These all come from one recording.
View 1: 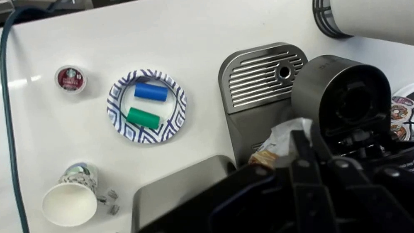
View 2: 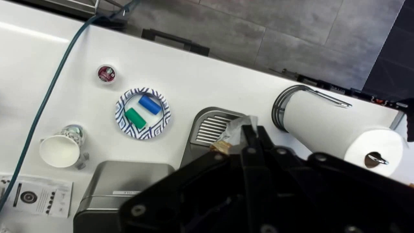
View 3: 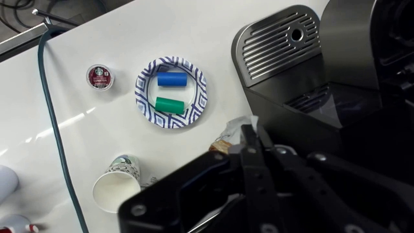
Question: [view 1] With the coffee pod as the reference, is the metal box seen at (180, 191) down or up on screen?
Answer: down

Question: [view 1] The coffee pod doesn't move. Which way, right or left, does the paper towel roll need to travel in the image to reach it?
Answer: left

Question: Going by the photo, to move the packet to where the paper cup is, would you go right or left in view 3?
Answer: left

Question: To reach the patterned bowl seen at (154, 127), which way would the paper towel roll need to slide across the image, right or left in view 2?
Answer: left

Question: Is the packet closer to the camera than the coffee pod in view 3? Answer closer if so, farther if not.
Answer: closer

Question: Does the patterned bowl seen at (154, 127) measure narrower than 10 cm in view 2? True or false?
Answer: false

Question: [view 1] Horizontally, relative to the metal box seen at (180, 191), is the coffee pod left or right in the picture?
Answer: left

